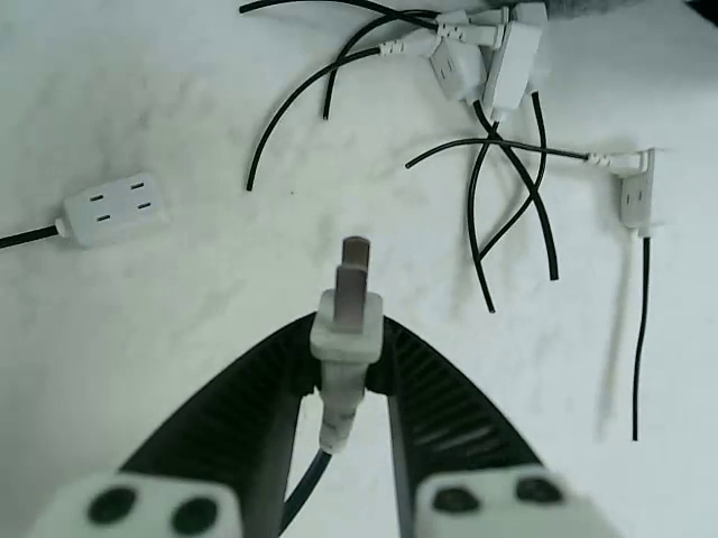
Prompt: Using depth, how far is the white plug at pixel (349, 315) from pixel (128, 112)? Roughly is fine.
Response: Roughly 27 centimeters in a straight line.

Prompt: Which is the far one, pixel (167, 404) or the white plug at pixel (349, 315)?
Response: My answer is pixel (167, 404).

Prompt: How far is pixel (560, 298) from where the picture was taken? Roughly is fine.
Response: I'd estimate 34 centimeters.

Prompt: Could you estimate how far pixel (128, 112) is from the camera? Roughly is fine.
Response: Somewhere near 32 centimeters.

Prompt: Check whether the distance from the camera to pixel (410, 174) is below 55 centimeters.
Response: yes

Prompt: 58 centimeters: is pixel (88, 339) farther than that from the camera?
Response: no

